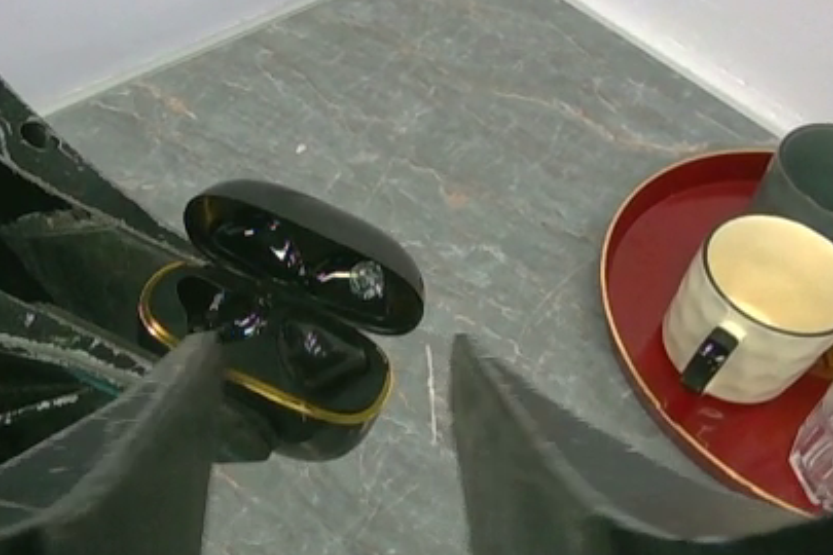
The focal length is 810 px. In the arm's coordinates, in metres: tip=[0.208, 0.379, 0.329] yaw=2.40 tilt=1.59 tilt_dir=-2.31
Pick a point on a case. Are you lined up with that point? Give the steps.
Case: at (288, 338)
Going straight down, the gripper lands at: (334, 393)
Error right in the picture ≈ -0.009 m
Error up in the picture ≈ 0.008 m
Picture right, in the arm's axes = (cos(yaw), sin(yaw)) = (cos(2.40), sin(2.40)) = (-0.737, 0.675)
Picture up, in the arm's axes = (-sin(yaw), cos(yaw)) = (-0.675, -0.737)
Move = error right * picture right + error up * picture up = -0.009 * (-0.737, 0.675) + 0.008 * (-0.675, -0.737) = (0.001, -0.012) m
Target = tip + move = (0.208, 0.379) + (0.001, -0.012) = (0.209, 0.367) m
Length of the move = sqrt(0.001^2 + (-0.012)^2) = 0.012 m
Lined up (within 0.02 m)? 0.012 < 0.02, so yes
